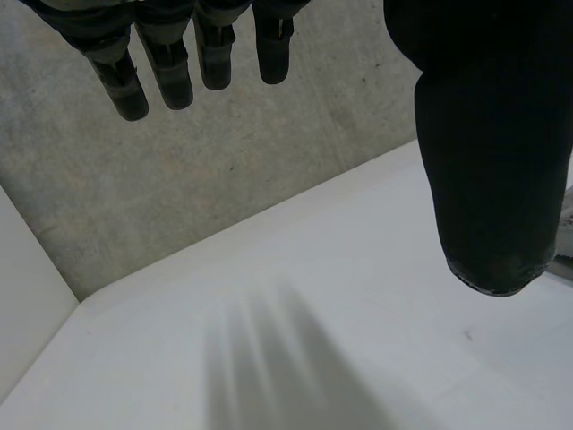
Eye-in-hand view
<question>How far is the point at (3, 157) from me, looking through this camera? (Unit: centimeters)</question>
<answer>57.7 cm</answer>
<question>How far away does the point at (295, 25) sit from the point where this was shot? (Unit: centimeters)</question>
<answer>63.9 cm</answer>
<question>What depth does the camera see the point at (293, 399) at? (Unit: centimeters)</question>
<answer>20.7 cm</answer>
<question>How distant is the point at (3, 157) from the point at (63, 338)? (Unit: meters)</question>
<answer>0.324 m</answer>
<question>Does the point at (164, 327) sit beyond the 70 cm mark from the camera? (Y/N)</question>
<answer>N</answer>
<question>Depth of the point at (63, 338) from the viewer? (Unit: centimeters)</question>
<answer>48.6 cm</answer>
